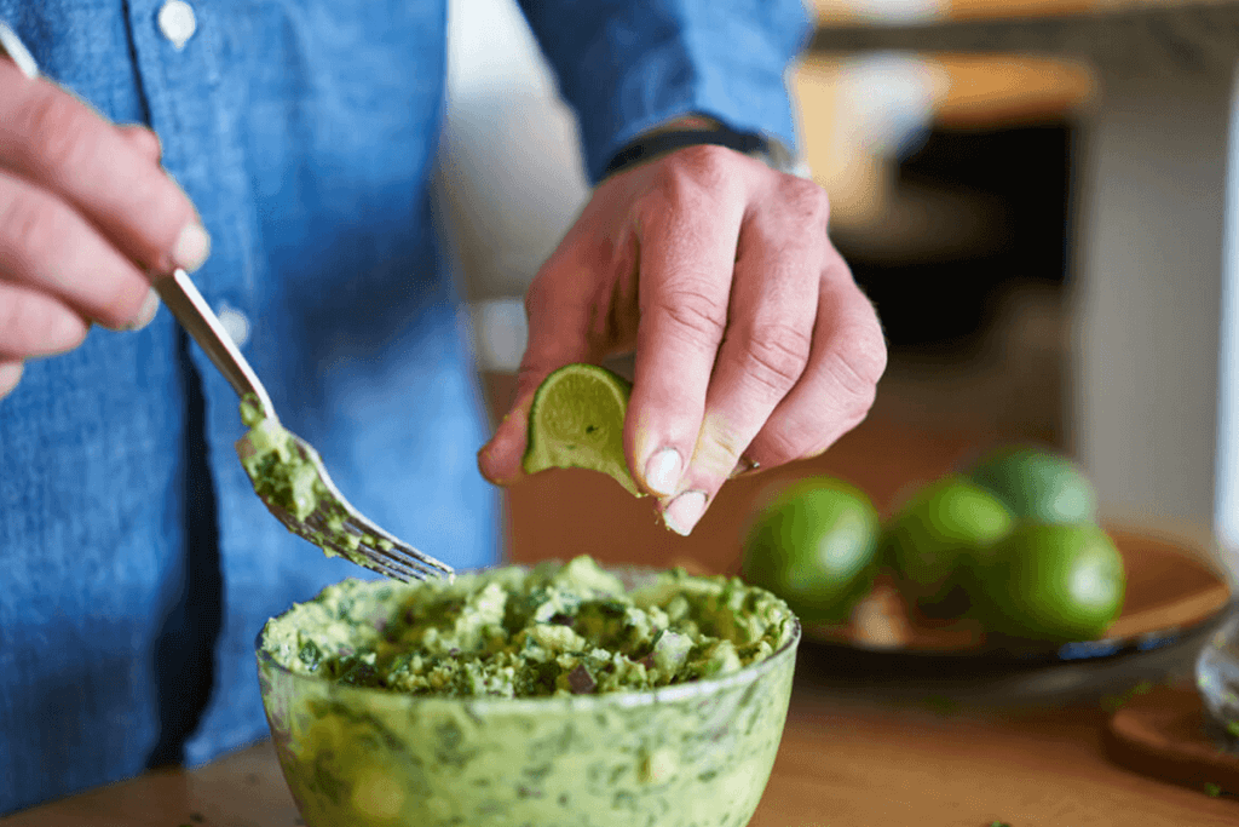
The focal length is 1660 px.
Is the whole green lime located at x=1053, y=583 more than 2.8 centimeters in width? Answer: Yes
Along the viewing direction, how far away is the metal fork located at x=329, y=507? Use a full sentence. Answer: The metal fork located at x=329, y=507 appears at a camera distance of 46.4 centimeters.
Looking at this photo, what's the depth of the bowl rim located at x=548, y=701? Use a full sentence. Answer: The camera's distance to the bowl rim located at x=548, y=701 comes out to 39.2 centimeters.
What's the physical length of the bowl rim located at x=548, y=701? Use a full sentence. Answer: The physical length of the bowl rim located at x=548, y=701 comes to roughly 12.7 centimeters.
